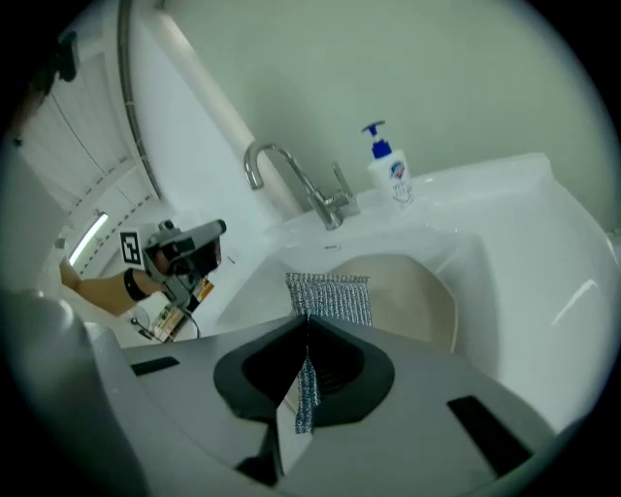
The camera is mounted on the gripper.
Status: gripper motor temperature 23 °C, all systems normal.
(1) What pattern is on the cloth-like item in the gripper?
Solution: Grey and white stripes
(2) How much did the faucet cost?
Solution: The photo can't tell us what the faucet cost.
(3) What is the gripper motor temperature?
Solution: 23 °C
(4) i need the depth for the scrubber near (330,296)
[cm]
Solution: About 11.7 centimetres.
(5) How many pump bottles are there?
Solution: One
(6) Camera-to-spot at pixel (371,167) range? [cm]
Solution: About 22.2 centimetres.
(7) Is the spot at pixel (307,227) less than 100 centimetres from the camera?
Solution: Yes.
